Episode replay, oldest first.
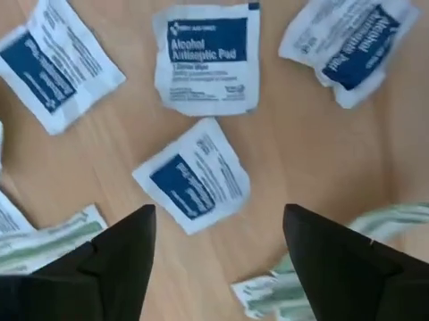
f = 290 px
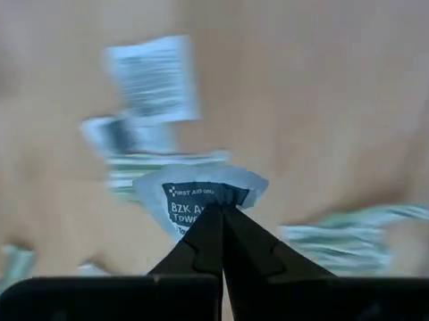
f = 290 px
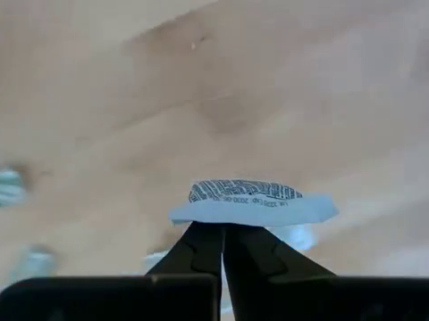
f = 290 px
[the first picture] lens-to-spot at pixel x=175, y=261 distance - 163 millimeters
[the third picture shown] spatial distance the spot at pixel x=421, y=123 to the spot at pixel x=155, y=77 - 183 millimeters
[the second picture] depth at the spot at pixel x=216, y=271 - 61 millimeters
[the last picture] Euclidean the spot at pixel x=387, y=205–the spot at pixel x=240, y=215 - 194 millimeters
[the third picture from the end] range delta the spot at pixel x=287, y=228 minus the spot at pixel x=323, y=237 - 25 millimeters
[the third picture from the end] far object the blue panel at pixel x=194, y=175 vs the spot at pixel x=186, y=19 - The blue panel at pixel x=194, y=175
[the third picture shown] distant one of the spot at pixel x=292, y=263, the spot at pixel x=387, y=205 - The spot at pixel x=387, y=205
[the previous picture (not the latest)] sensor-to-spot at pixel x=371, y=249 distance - 272 millimeters
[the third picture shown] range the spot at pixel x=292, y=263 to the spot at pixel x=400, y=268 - 256 millimeters
